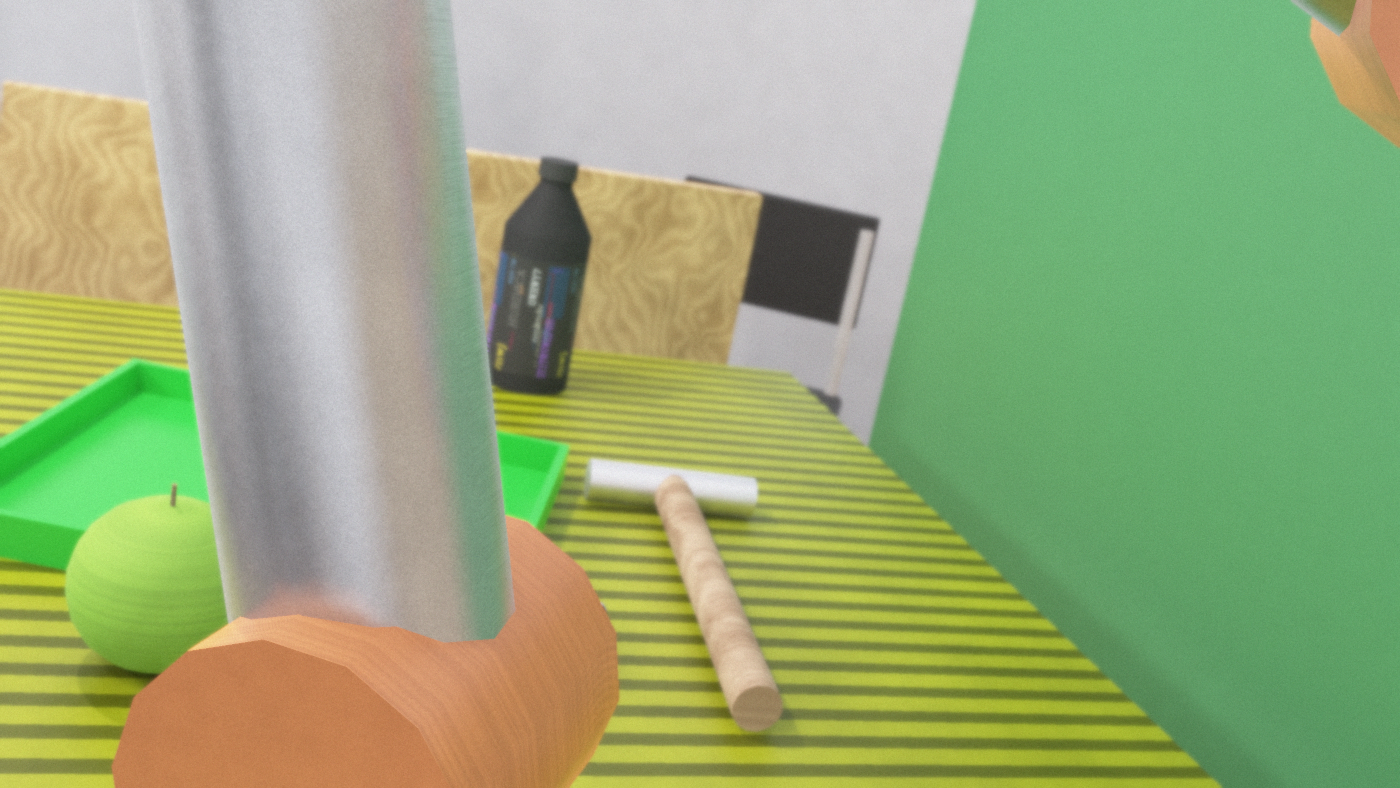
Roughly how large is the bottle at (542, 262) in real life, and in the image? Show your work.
Actual span ≈ 18.2 cm
Edges: (522, 393), (559, 158)
Span in pixels = √((559 − 522)² + (393 − 158)²) = 238 px
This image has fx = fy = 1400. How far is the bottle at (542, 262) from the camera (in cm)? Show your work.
Depth = focal length × actual span ÷ span in pixels = 1400 × 18.2 ÷ 238 = 107.1 cm
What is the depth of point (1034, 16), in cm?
114.1
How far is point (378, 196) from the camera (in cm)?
30.0
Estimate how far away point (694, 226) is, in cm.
142.8
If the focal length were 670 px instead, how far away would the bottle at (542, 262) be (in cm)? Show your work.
Depth = focal length × actual span ÷ span in pixels = 670 × 18.2 ÷ 238 = 51.2 cm
